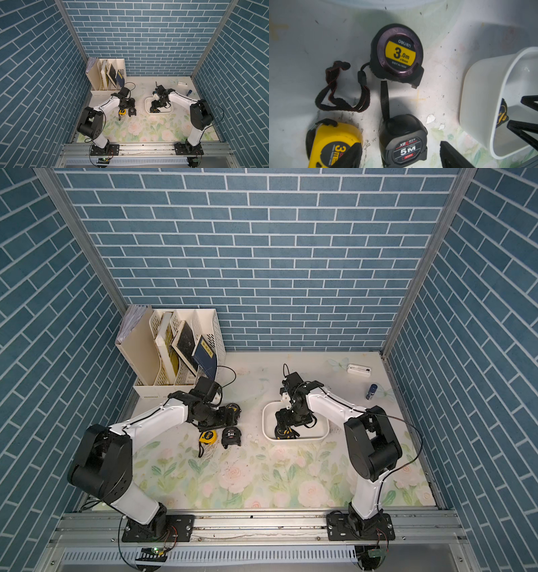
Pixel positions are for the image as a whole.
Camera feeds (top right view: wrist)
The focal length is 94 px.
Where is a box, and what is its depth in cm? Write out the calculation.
Location: (487, 101)
Opposite edges: (498, 56), (498, 159)
Apparent span = 159 - 56 = 103 px
Actual span ~ 15.4 cm
Distance from the camera = focal length * actual span / apparent span = 94 * 15.4 / 103 = 14.1 cm
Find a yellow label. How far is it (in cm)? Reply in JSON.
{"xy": [397, 53], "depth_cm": 9.8}
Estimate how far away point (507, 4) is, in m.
0.178
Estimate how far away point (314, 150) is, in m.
0.103
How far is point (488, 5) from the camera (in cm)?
16.5
